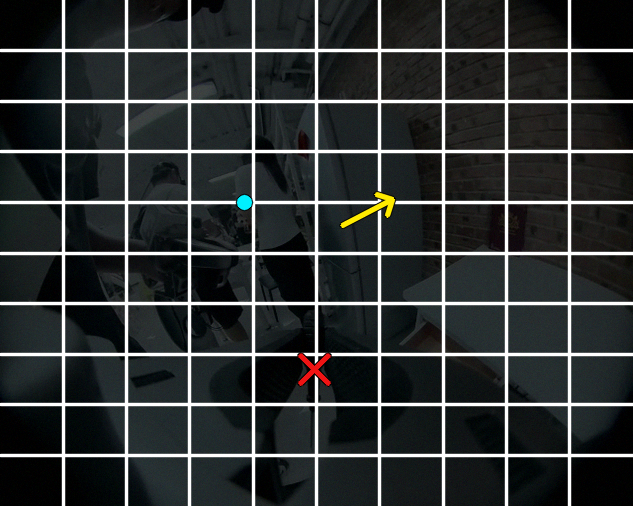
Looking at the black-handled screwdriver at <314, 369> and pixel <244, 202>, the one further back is pixel <244, 202>.
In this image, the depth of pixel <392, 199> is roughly 67.8 cm.
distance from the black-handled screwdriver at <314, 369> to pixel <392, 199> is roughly 78.9 cm
